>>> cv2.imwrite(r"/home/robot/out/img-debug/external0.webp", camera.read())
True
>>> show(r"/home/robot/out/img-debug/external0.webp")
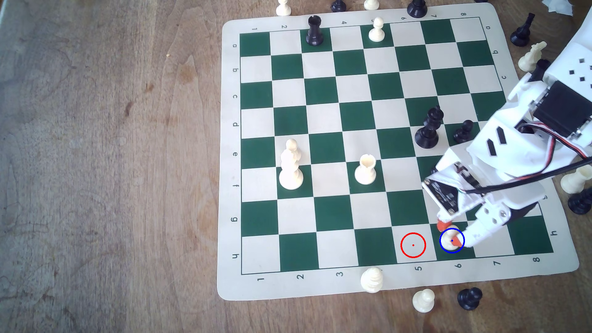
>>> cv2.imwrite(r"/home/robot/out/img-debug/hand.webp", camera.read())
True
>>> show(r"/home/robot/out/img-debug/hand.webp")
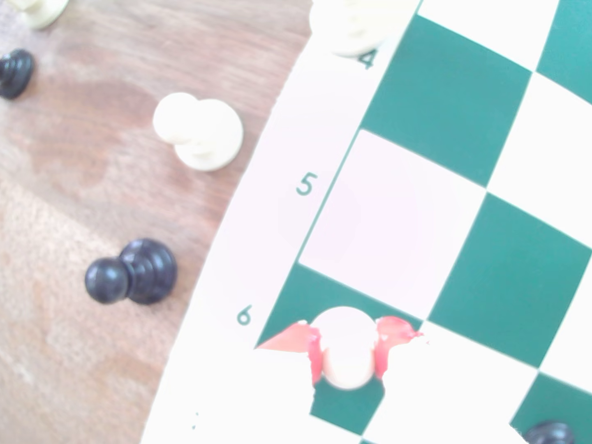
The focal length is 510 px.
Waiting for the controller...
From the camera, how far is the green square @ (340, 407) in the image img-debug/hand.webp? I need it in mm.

Around 127 millimetres.

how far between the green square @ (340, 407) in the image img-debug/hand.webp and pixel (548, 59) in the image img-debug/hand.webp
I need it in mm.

Around 112 millimetres.

